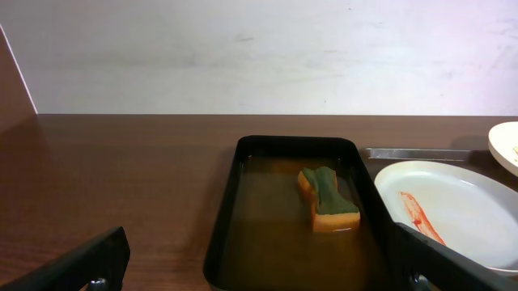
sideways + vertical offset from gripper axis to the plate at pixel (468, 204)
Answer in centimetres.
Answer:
It's 28.2 centimetres right and 15.4 centimetres down in the gripper's frame.
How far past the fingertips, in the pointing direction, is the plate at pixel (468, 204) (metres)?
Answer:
Roughly 0.211 metres.
